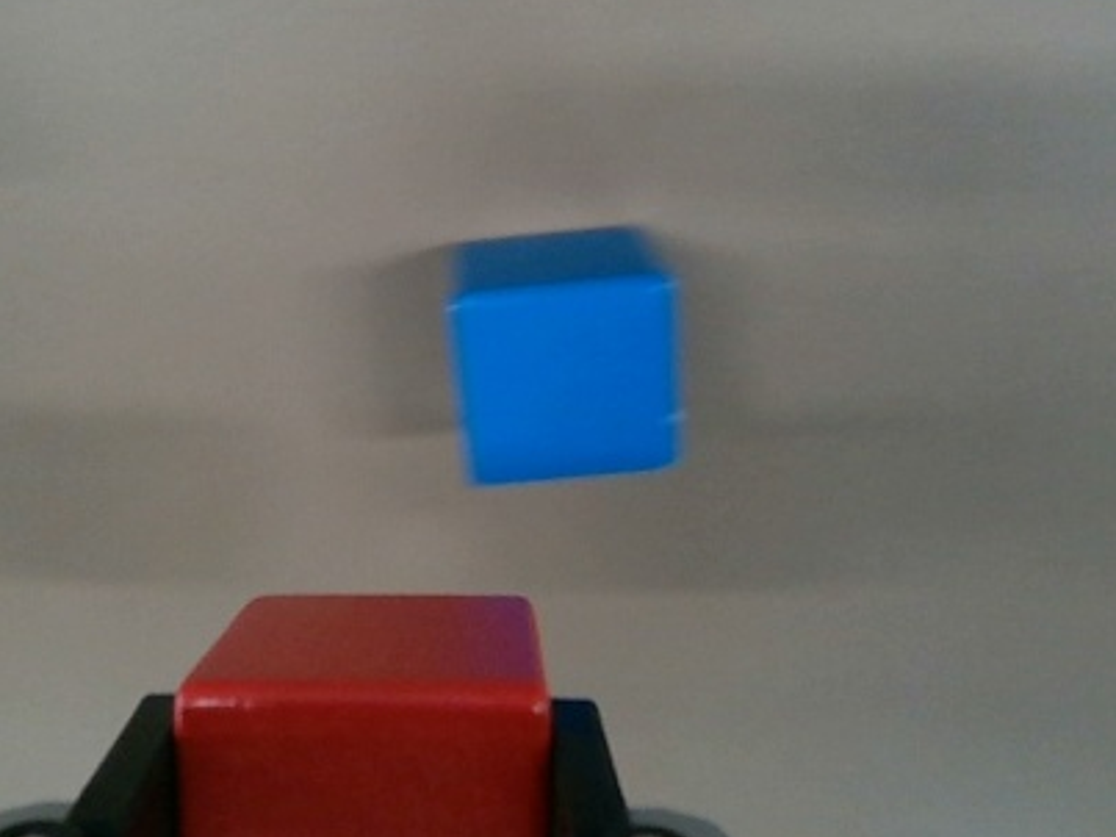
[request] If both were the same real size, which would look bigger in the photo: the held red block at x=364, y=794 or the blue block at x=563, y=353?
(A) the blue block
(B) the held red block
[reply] B
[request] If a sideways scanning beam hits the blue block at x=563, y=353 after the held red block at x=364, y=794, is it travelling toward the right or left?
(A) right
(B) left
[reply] A
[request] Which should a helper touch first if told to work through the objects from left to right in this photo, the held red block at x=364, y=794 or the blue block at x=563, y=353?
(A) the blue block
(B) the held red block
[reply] B
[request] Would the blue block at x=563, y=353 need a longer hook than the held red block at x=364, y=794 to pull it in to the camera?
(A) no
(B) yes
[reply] B
